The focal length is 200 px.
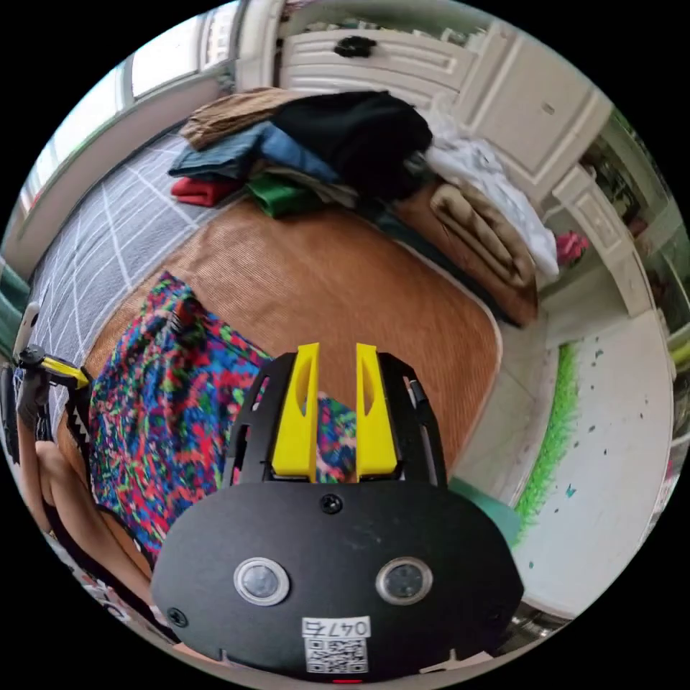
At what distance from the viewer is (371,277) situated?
417 mm

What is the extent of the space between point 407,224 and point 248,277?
1.174 feet

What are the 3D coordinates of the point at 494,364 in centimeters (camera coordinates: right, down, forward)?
(35.7, 3.6, 41.2)

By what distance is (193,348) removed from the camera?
309mm

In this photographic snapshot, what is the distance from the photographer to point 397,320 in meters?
0.398

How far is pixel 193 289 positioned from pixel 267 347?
0.753 ft

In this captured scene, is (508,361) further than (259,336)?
Yes

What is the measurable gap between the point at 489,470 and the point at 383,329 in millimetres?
1315

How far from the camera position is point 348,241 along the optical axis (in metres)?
0.434

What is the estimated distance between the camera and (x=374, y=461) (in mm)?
62

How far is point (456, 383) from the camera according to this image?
1.257ft

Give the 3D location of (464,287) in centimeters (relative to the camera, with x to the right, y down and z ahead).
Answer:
(29.3, -15.6, 44.0)

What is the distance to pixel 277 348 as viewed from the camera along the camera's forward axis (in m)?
0.352

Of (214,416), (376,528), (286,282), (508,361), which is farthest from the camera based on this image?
(508,361)

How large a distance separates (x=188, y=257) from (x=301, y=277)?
0.999 ft

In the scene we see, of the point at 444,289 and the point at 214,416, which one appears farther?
the point at 444,289

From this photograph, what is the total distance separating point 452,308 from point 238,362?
0.463 meters

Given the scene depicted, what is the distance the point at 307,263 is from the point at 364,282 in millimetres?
130

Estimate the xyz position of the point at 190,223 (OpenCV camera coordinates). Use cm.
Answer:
(-44.5, -35.9, 40.2)

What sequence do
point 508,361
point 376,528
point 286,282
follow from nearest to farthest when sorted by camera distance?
1. point 376,528
2. point 286,282
3. point 508,361

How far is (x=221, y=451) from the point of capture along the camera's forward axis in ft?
0.861

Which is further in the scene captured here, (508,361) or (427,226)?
(508,361)

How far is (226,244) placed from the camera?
1.298 ft
